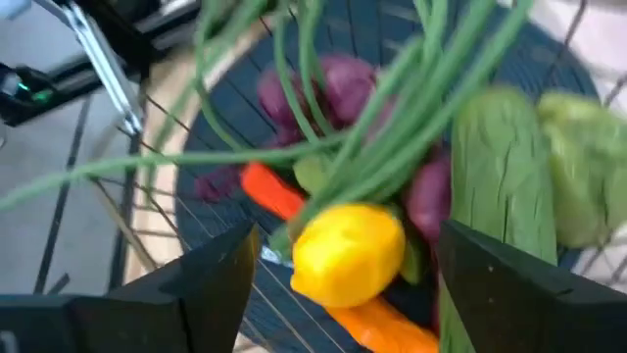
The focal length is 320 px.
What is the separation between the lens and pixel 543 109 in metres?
0.143

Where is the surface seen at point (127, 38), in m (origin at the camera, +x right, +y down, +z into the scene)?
(-0.254, -0.186, 0.420)

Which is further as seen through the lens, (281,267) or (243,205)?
(243,205)

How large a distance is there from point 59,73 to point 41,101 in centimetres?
5.4

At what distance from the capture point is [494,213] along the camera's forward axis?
4.47 inches

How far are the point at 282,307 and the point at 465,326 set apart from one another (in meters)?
0.188

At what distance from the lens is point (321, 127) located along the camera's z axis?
0.245 meters

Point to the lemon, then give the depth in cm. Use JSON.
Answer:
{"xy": [348, 254], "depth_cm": 16.2}

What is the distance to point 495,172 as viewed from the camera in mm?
118

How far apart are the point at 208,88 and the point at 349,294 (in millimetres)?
315

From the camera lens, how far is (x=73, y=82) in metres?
0.482

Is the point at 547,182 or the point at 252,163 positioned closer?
the point at 547,182

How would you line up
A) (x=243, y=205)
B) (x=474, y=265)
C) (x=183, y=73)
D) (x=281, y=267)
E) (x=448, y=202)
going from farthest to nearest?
(x=183, y=73), (x=243, y=205), (x=281, y=267), (x=448, y=202), (x=474, y=265)

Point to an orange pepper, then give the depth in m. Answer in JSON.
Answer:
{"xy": [275, 191], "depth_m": 0.260}

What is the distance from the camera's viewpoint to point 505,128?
0.124 m

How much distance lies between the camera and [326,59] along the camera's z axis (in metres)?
0.238

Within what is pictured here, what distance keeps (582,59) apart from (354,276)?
250 mm

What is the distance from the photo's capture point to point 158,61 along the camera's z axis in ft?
1.489

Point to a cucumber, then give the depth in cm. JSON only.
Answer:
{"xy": [495, 176], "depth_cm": 11.8}

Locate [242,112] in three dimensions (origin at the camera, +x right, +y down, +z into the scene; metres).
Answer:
(-0.082, -0.072, 0.348)
